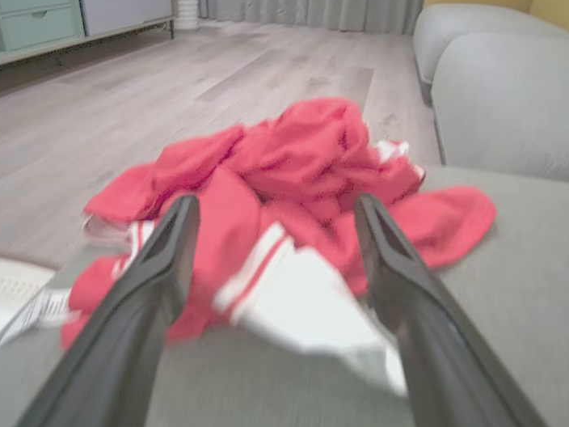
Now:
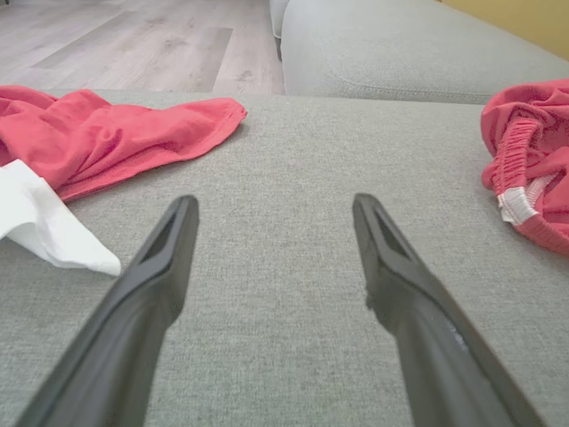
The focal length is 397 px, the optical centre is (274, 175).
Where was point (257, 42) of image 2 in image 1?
[399, 84]
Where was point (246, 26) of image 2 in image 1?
[387, 66]
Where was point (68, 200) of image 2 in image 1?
[357, 295]
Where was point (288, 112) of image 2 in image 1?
[529, 205]
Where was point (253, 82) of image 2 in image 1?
[399, 126]
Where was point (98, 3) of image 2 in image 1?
[247, 40]
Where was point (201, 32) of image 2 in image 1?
[343, 72]
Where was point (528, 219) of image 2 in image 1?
out of view
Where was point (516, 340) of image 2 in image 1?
out of view
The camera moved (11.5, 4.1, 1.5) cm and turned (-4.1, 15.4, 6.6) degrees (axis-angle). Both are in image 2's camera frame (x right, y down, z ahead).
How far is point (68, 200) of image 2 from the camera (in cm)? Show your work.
In image 1: (357, 295)
Lens distortion: small
Corrected for the turn = (357, 295) rotated by (4.1, -15.4, -6.6) degrees = (260, 258)
Shift in x = 260 - 68 = 192 px
Pixels from centre = 260 - 274 = -14 px
Depth = (focal length * move right - pixels from centre * move ahead) / shift = (397 * 11.5 - (-14) * 1.5) / 192 = (4565.5 - (-21)) / 192 = 4586.5 / 192 = 23.9 cm
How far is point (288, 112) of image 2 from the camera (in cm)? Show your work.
In image 1: (529, 205)
Lens distortion: small
Corrected for the turn = (529, 205) rotated by (4.1, -15.4, -6.6) degrees = (398, 154)
Shift in x = 398 - 288 = 110 px
Pixels from centre = 398 - 274 = 124 px
Depth = (focal length * move right - pixels from centre * move ahead) / shift = (397 * 11.5 - 124 * 1.5) / 110 = (4565.5 - 186) / 110 = 4379.5 / 110 = 39.8 cm
